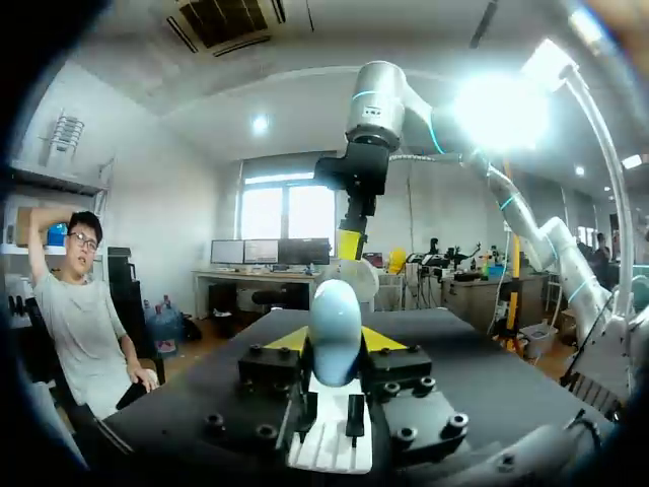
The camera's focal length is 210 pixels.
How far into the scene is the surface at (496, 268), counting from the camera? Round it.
5 feet
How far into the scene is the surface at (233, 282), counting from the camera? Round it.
9 feet
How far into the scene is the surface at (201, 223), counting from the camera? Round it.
9 feet
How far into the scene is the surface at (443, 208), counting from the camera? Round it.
9 feet
